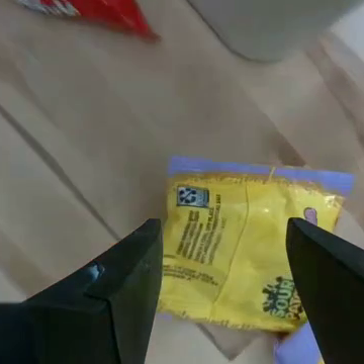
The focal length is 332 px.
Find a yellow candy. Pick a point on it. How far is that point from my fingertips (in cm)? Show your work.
Where the fingertips would meet: at (235, 236), depth ≈ 10.9 cm
Yellow candy: at (241, 252), depth ≈ 13.3 cm
Forward = object depth - fingertip depth = 13.3 - 10.9 = 2.4 cm
Right of the fingertips ≈ 0.5 cm
Down from the fingertips ≈ 1.1 cm
Distance = √(forward² + right² + down²) = √(2.4² + 0.5² + 1.1²) = 2.7 cm
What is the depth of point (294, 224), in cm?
10.3
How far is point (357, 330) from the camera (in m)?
0.070
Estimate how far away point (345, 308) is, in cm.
7.4
